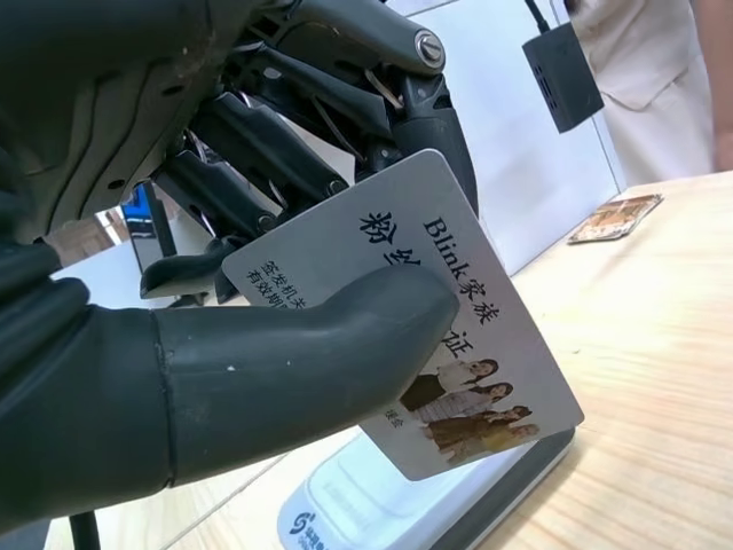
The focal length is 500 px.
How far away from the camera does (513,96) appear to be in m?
0.42

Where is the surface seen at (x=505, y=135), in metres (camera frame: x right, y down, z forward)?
(0.121, -0.121, 0.420)

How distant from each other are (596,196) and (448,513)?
15.44 inches

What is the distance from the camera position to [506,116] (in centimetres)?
42.1

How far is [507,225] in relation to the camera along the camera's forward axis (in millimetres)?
422

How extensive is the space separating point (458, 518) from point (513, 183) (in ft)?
1.02

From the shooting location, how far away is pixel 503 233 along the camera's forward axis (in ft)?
1.38

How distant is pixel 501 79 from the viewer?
0.42 m

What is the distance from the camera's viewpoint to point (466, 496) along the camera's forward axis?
0.18 m

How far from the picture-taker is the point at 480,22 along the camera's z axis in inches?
16.02

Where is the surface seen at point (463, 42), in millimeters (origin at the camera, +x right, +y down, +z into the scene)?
(80, -190, 399)

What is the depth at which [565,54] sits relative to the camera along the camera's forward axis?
1.086 feet

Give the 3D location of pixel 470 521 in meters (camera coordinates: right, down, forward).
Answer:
(0.039, 0.094, 0.183)

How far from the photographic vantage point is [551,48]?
0.33 meters
